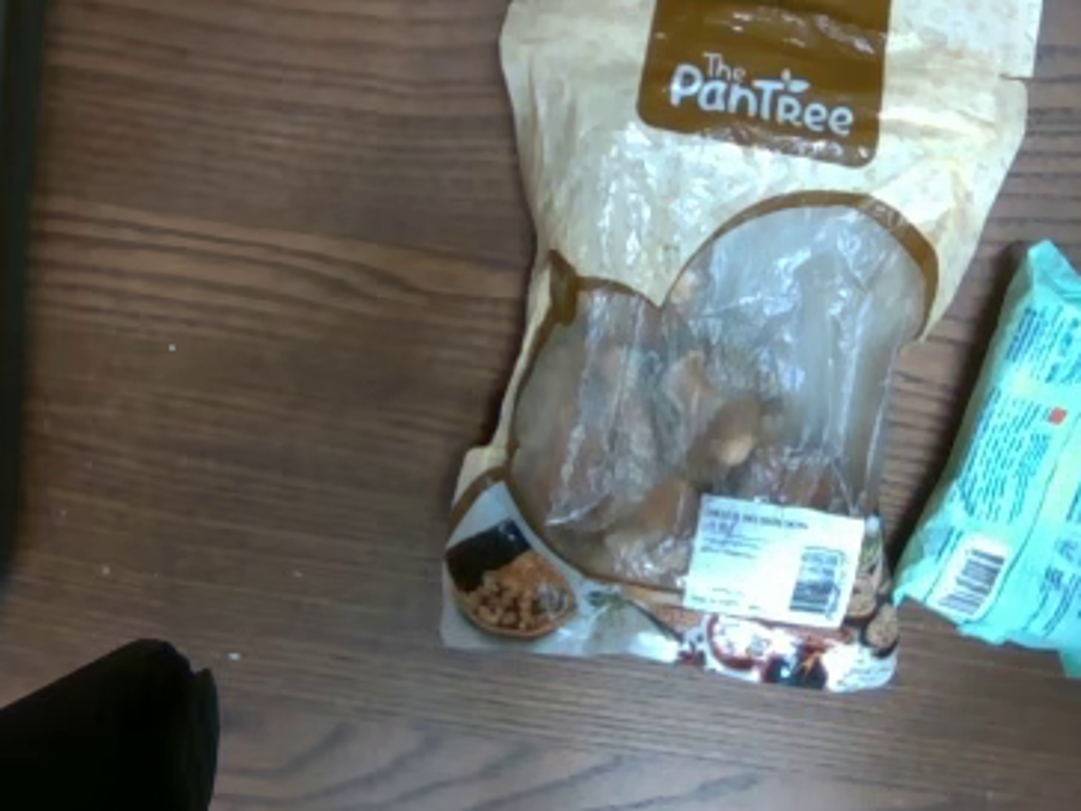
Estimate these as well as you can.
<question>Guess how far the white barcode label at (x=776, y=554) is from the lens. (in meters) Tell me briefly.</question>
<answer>0.284 m or so.</answer>
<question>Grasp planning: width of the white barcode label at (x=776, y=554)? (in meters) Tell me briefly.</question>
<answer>Maybe 0.047 m.</answer>
